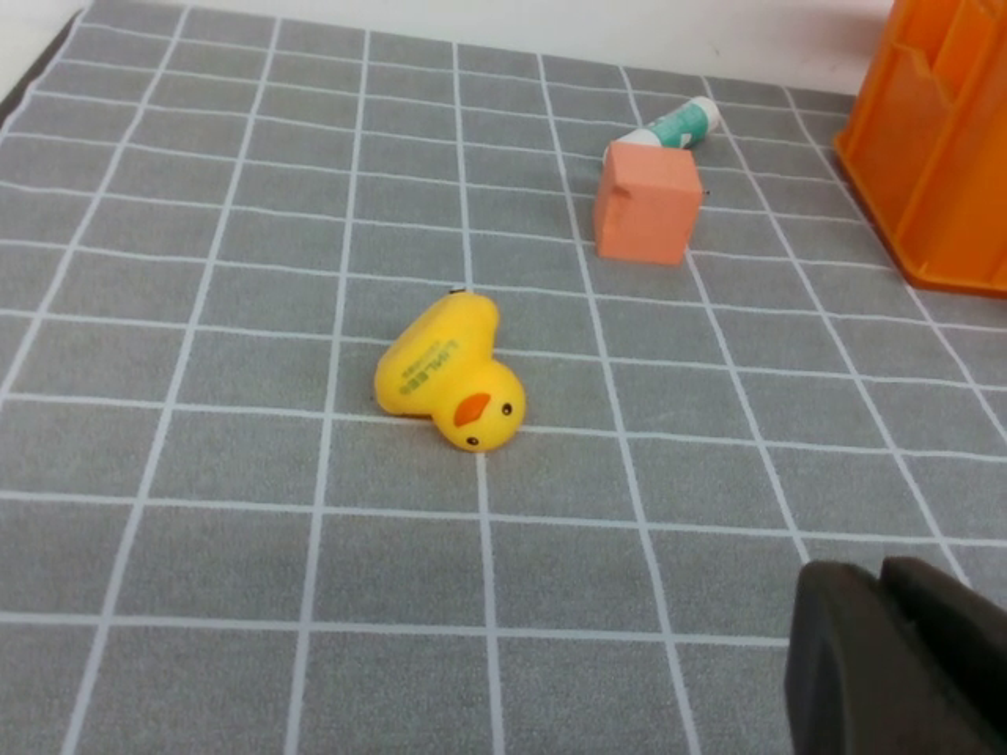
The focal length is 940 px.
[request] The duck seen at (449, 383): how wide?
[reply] 46 millimetres
